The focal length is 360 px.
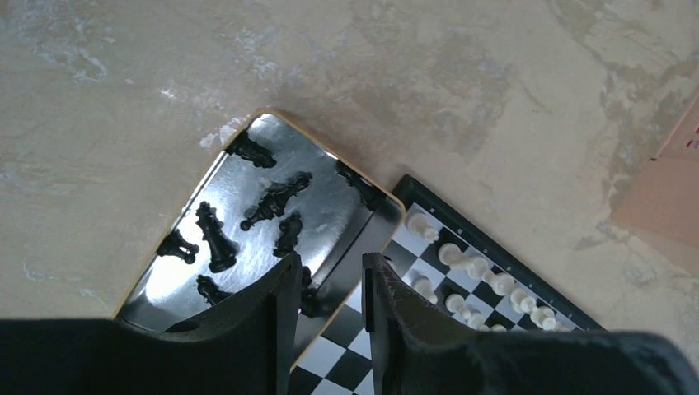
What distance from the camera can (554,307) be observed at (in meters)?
0.33

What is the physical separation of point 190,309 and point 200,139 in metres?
0.13

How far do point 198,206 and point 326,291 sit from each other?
0.11 meters

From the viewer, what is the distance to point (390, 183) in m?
0.28

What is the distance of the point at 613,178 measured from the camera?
32.5cm

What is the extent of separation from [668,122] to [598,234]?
11.9 centimetres

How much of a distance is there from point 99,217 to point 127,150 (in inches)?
2.00

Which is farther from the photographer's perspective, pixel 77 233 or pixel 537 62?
pixel 537 62

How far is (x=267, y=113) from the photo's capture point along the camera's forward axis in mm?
240

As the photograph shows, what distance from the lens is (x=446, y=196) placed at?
290mm

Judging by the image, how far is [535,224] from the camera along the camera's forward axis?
1.044ft

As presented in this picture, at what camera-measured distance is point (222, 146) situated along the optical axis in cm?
24.0

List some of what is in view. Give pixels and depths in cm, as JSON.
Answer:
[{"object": "board", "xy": [495, 249], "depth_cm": 29.6}]

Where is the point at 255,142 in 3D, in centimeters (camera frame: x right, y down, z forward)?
(-6.7, -4.0, 24.1)

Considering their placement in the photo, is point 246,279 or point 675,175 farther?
point 675,175

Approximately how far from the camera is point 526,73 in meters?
0.28

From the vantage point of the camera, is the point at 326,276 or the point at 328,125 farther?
the point at 326,276

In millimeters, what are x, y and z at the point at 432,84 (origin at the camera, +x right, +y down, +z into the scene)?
(58, -87, 263)
